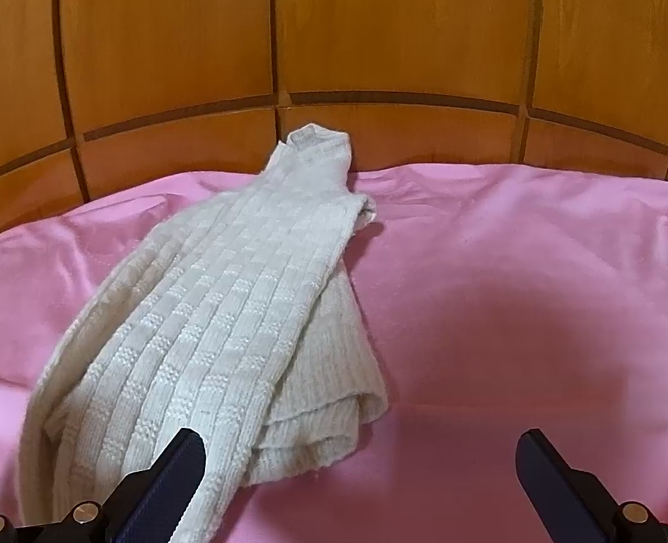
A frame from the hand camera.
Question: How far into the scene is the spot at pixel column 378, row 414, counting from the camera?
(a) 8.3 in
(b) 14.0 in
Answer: a

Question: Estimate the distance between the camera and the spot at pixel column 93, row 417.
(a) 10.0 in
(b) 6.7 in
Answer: b

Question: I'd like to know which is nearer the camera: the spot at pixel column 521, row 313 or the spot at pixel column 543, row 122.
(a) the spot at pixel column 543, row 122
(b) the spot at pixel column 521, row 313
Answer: b

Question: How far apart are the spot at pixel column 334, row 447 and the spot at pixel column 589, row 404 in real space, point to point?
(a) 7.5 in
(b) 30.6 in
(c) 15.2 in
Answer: a

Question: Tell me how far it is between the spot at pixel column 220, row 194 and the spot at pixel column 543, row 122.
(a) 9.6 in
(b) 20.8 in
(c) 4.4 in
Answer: b

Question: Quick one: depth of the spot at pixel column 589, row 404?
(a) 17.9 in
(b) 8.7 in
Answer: b

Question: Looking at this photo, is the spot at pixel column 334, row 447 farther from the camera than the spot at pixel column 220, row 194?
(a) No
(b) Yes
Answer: a

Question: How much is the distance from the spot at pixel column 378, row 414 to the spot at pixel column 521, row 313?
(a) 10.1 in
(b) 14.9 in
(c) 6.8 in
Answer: c

